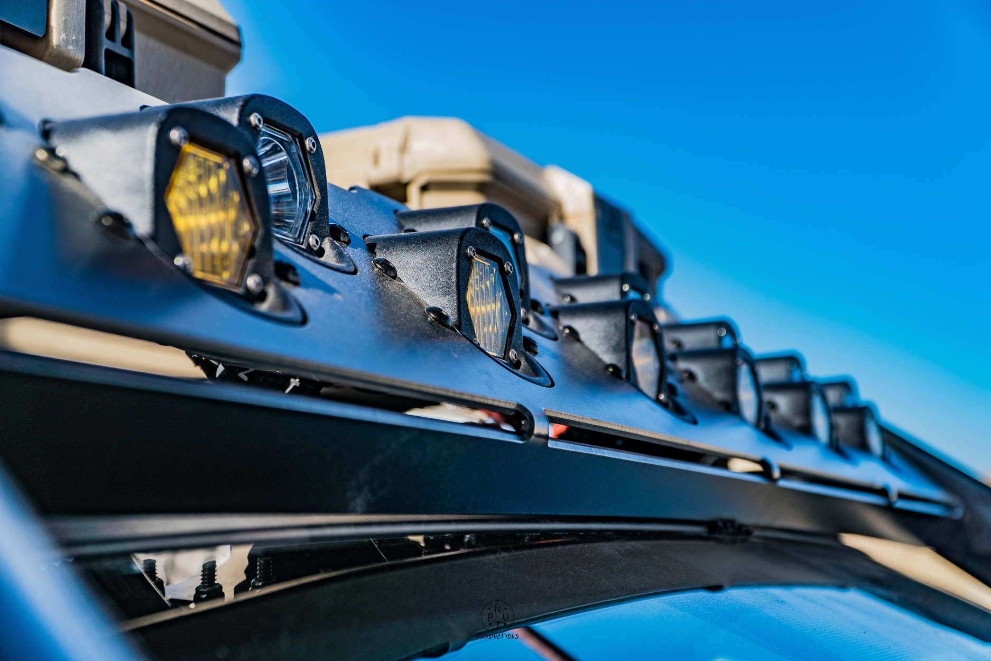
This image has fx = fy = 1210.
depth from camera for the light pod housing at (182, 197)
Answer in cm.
55.3cm
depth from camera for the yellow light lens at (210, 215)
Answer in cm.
56.5cm
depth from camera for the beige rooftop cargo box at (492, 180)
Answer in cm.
158.8cm
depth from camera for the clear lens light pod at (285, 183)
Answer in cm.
69.3cm
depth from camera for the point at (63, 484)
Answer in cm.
49.4cm
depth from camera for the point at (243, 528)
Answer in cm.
53.6cm
